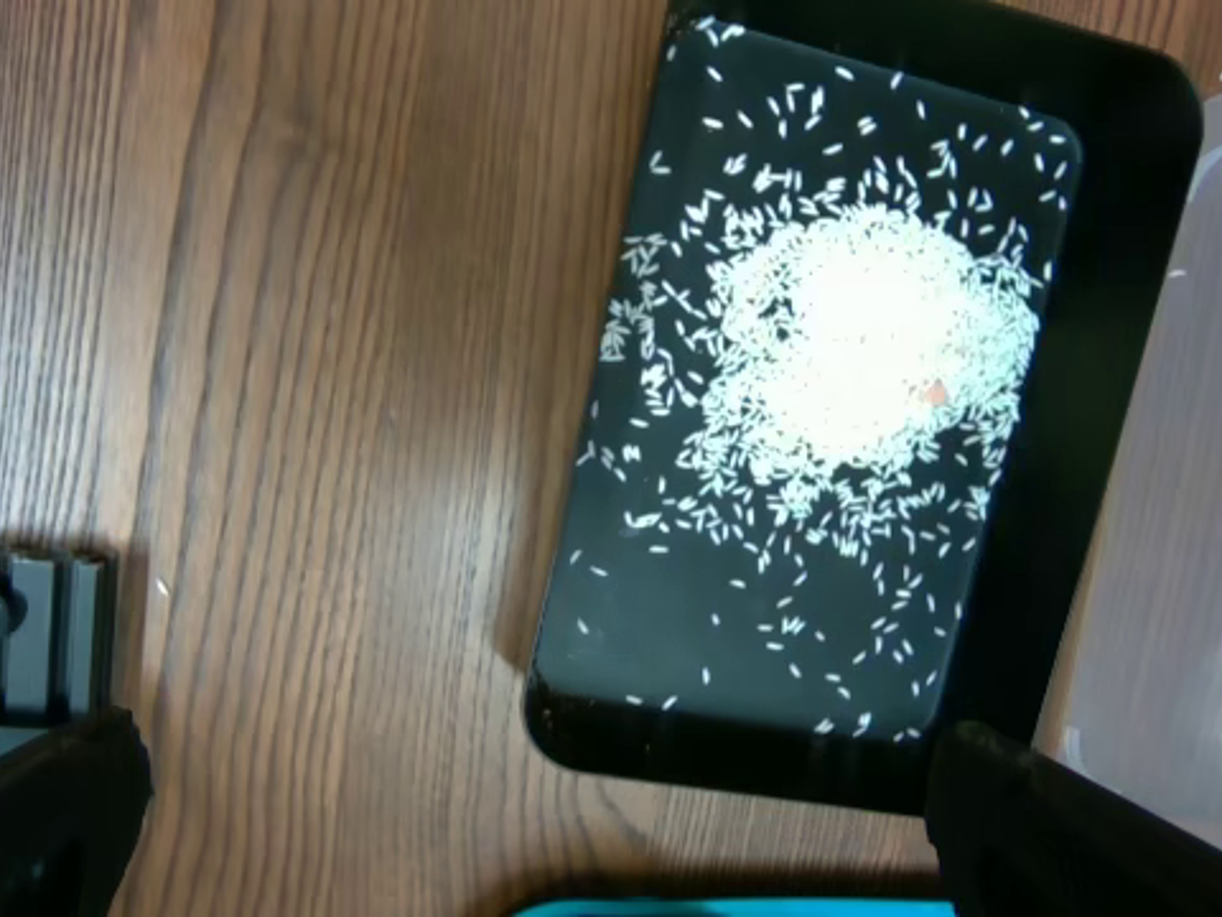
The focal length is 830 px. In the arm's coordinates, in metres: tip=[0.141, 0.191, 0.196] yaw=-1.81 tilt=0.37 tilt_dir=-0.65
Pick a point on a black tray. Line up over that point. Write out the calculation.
Black tray: at (1004, 72)
Going straight down, the gripper lands at: (450, 485)
Gap right in the image ≈ 0.192 m
Gap up in the image ≈ 0.147 m
Image right, in the arm's axes = (cos(yaw), sin(yaw)) = (cos(-1.81), sin(-1.81)) = (-0.237, -0.972)
Image up, in the arm's axes = (-sin(yaw), cos(yaw)) = (0.972, -0.237)
Move = gap right · image right + gap up · image up = 0.192 · (-0.237, -0.972) + 0.147 · (0.972, -0.237) = (0.097, -0.221) m
Target = tip + move = (0.141, 0.191) + (0.097, -0.221) = (0.238, -0.030) m
Length of the move = √(0.097² + (-0.221)²) = 0.241 m
Lined up before the move (within 0.02 m)? 0.241 ≥ 0.02, so no
